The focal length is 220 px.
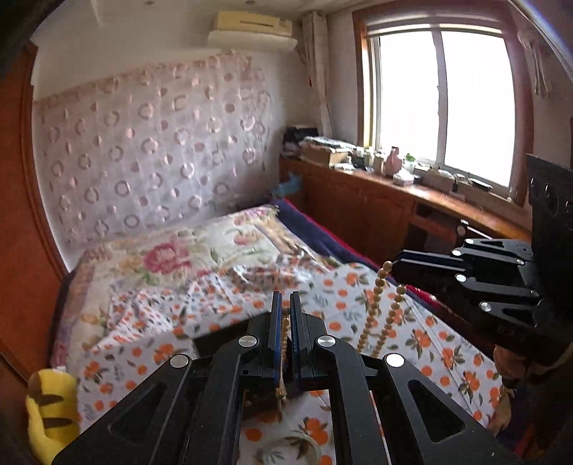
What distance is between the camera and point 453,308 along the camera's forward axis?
9.9 centimetres

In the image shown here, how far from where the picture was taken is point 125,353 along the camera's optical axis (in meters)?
0.28

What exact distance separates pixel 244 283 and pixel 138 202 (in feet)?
4.94

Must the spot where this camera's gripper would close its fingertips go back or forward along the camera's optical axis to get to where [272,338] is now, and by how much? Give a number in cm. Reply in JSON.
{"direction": "back", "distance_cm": 4.9}

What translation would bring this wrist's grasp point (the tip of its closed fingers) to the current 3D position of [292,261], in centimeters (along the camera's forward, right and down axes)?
(80.3, 2.7, 4.0)

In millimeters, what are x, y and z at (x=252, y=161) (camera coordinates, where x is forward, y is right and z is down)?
(2069, -338, -814)

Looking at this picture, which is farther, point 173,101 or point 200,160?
point 200,160

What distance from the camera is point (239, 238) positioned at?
1.18 m

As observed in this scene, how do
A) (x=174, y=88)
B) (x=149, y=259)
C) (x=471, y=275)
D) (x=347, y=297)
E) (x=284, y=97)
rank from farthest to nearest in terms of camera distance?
1. (x=284, y=97)
2. (x=174, y=88)
3. (x=149, y=259)
4. (x=347, y=297)
5. (x=471, y=275)

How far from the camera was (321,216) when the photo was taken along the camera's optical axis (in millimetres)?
1951

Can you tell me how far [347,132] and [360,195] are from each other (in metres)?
0.80

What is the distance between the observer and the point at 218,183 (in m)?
2.01

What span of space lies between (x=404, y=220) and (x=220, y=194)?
164.7 cm

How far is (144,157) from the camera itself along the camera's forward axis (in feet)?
4.97

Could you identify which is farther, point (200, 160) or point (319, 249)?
point (200, 160)

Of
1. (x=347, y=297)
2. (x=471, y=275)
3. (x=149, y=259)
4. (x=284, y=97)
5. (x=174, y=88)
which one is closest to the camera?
(x=471, y=275)

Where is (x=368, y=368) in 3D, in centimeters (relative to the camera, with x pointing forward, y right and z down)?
(6.8, 3.1, 4.7)

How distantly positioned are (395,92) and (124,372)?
227.5cm

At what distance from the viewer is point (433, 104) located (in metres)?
1.16

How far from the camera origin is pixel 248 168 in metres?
2.08

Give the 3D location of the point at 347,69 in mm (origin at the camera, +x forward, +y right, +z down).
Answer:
(1536, 576, -1637)

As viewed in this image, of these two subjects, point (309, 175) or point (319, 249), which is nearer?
point (319, 249)

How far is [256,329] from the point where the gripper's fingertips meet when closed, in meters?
0.04

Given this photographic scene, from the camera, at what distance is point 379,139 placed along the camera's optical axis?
5.737 feet

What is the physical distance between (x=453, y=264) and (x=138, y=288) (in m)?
1.06

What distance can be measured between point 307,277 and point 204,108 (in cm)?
176.0

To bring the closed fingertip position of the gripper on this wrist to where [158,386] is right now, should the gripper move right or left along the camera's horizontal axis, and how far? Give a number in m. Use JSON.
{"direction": "left", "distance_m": 0.041}
